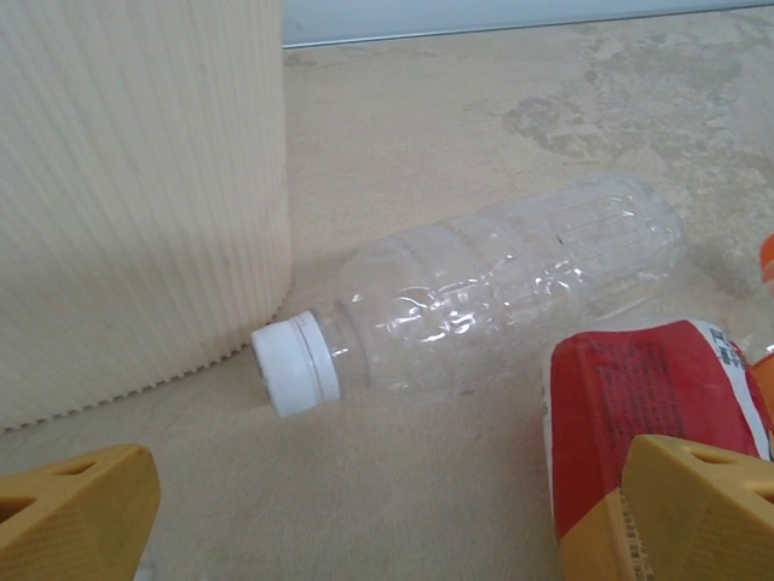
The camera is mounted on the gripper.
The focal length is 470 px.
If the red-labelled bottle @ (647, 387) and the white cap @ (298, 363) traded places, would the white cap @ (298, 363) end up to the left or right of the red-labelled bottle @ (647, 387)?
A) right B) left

A

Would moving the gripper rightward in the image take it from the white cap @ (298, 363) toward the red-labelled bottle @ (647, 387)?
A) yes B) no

A

